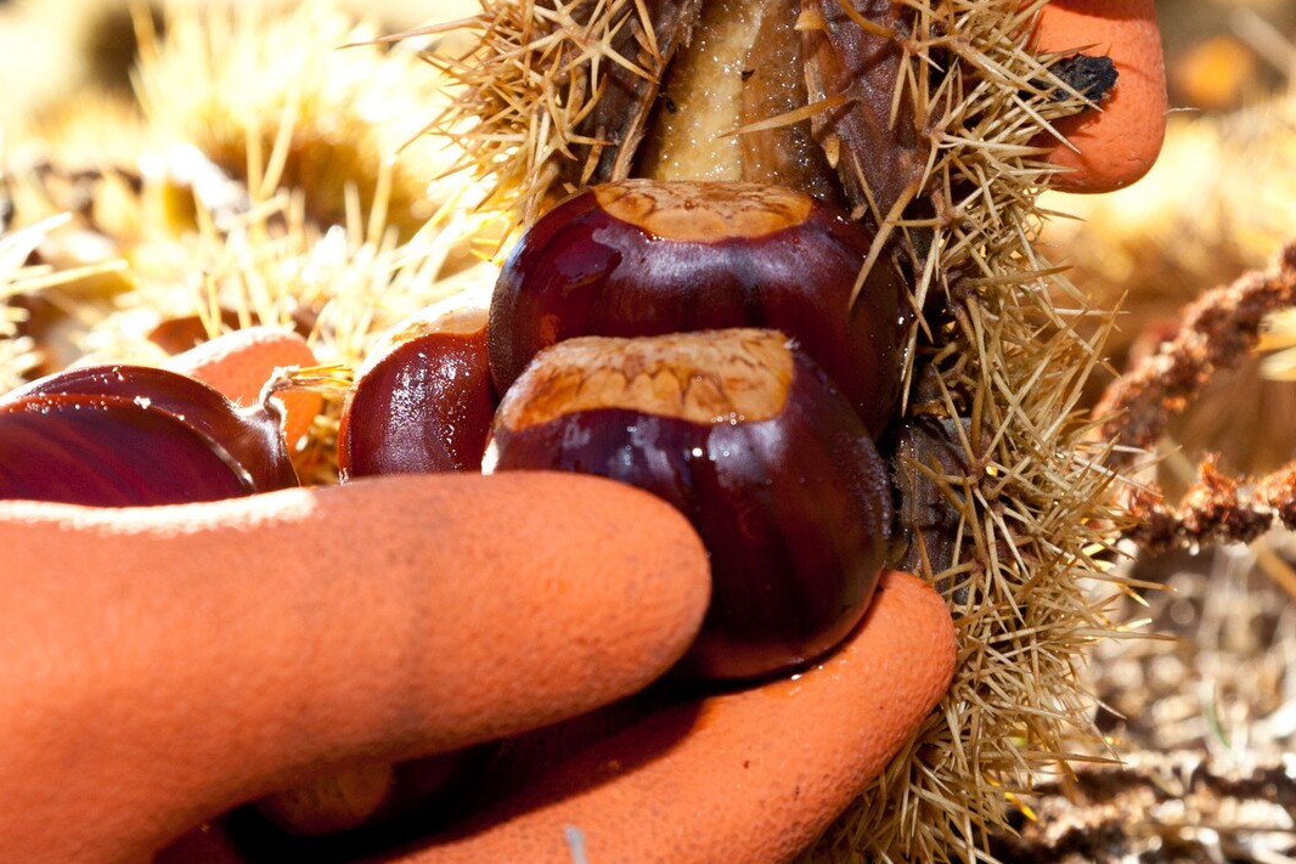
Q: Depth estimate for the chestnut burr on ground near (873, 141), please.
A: 9.1 in
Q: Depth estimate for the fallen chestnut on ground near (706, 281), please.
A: 8.6 in
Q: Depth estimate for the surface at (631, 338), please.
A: 8.6 in
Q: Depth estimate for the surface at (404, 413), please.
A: 9.0 in
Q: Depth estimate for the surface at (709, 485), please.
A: 8.2 in
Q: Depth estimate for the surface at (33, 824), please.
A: 7.4 in
